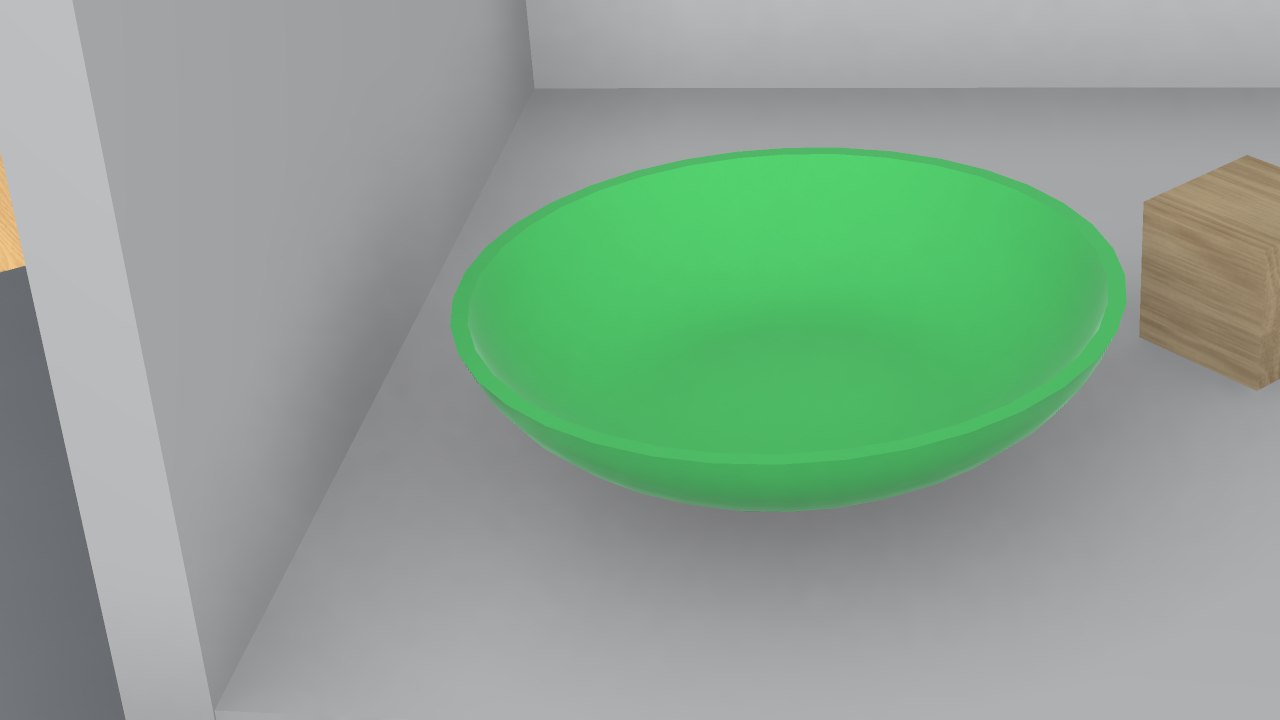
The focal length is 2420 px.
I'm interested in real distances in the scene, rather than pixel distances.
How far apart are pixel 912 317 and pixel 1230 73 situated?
13.4 centimetres

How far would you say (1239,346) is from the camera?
422 mm

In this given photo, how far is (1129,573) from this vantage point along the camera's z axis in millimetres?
377

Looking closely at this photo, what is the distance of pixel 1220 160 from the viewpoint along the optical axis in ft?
1.656

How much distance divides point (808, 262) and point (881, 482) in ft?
0.308

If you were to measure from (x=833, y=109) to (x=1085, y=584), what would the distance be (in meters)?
0.192

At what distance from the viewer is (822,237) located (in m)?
0.459

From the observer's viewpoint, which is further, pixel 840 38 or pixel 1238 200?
pixel 840 38

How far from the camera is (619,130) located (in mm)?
541

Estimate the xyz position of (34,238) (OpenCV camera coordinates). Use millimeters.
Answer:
(-82, -16, 327)

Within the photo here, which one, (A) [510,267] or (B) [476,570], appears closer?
(B) [476,570]

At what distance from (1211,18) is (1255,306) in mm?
134

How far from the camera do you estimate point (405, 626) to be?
379mm

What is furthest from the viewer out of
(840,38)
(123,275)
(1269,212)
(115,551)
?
(840,38)

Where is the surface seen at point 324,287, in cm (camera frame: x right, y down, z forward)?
(-5.4, -1.2, 41.2)

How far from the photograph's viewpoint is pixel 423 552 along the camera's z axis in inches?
15.63

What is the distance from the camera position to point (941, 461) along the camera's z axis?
0.371 meters

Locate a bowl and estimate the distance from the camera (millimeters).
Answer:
(789, 324), 448 millimeters
